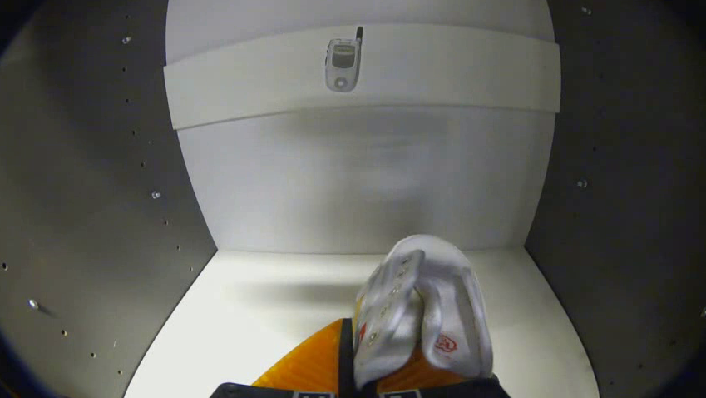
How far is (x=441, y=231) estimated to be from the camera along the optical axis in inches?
9.60

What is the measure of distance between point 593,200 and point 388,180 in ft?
0.541

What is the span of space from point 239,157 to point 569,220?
28.6 cm

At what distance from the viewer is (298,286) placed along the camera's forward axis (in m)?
0.229

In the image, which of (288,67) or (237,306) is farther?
(237,306)

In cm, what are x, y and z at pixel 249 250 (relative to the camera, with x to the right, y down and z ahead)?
(-11.5, 6.4, 28.1)

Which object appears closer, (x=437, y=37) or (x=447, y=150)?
(x=437, y=37)

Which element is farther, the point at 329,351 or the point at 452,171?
the point at 452,171

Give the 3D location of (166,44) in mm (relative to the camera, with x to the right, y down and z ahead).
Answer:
(-177, -167, 169)

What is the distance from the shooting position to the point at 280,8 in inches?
6.16

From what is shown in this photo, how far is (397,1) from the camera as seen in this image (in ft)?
0.486

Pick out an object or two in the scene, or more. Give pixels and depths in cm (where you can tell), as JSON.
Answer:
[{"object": "white shoe", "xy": [425, 308]}, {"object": "shelf", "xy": [452, 81], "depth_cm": 17.5}, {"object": "phone", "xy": [343, 61], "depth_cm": 17.6}, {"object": "cabinet floor", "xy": [254, 318], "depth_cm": 19.2}, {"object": "shoe cabinet", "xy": [96, 168]}]

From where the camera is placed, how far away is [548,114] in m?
0.173

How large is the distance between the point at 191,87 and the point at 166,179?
97mm

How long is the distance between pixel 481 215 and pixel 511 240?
0.055m

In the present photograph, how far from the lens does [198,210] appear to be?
0.258 m

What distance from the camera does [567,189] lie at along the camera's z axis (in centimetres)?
17.0

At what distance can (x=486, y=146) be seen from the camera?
197 millimetres
